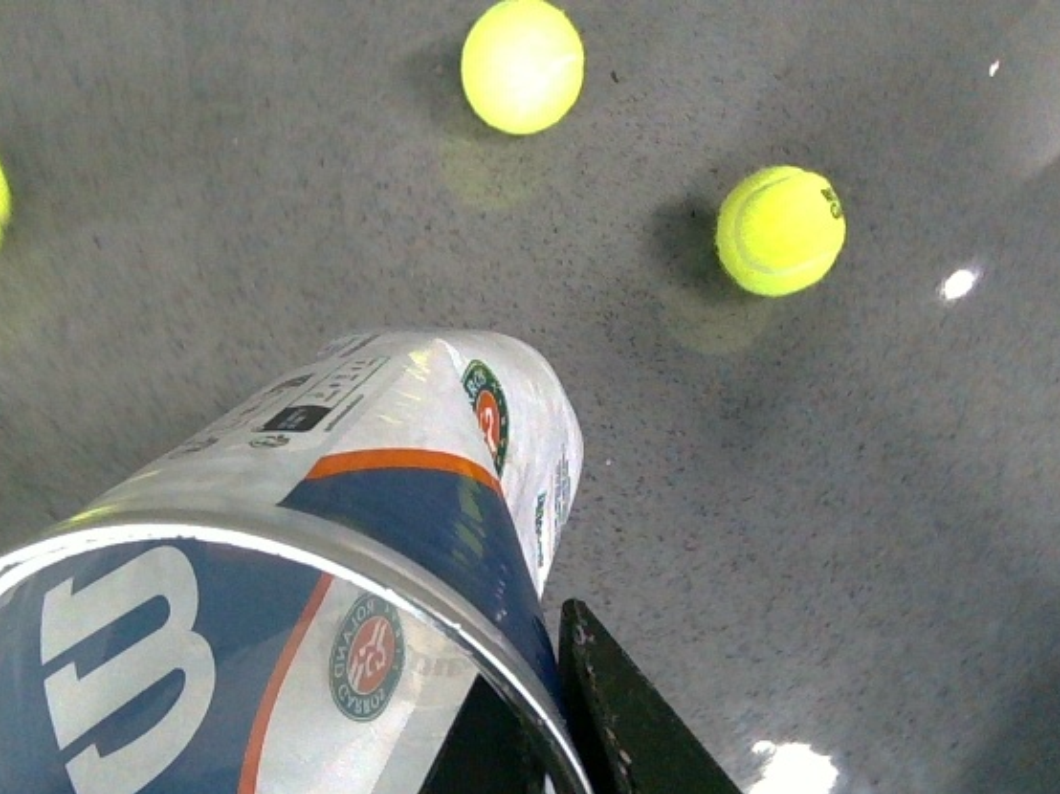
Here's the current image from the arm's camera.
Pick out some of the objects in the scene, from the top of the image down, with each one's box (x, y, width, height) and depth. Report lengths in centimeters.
1. yellow tennis ball: [461, 0, 123, 136], 39.7 cm
2. yellow tennis ball: [716, 165, 130, 132], 39.3 cm

